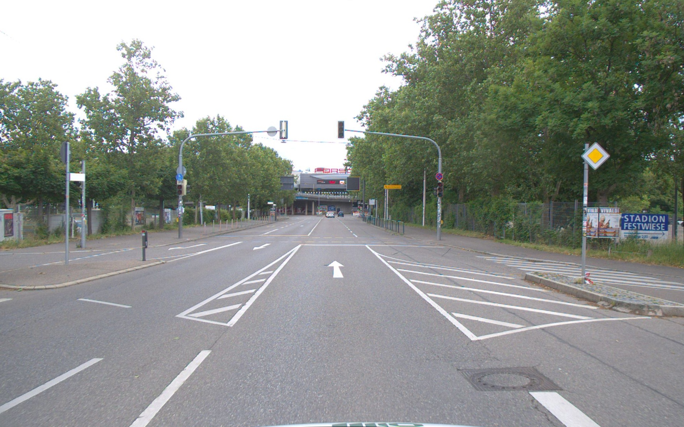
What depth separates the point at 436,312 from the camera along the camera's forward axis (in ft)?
29.9

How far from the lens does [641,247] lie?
2177 cm

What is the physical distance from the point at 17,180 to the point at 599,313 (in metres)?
24.0

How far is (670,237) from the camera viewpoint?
2386 cm

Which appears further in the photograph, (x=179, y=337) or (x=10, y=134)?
(x=10, y=134)

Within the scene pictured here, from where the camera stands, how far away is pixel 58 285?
11.8 metres

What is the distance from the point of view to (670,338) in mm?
7464

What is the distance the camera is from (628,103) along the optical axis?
22069mm

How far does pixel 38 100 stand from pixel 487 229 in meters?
46.2

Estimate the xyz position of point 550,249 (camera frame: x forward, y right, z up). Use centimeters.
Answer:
(2488, 879, -163)

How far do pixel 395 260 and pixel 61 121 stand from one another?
167 feet

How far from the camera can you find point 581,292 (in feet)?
37.6

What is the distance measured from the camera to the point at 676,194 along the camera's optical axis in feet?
152

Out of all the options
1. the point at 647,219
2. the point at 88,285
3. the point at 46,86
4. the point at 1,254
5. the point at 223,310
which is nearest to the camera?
the point at 223,310

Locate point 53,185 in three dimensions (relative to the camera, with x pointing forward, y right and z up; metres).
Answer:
(24.65, -12.59, 0.98)

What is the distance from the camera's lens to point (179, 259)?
1875 cm

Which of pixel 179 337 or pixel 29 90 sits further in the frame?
pixel 29 90

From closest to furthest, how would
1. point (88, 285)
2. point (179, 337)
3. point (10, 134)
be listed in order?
point (179, 337) < point (88, 285) < point (10, 134)

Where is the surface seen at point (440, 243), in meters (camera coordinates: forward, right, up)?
(30.49, 4.94, -1.72)

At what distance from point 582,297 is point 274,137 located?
2442 cm

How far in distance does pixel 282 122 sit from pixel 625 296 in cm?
2568

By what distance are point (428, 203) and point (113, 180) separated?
1417 inches

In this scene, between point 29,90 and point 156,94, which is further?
point 29,90
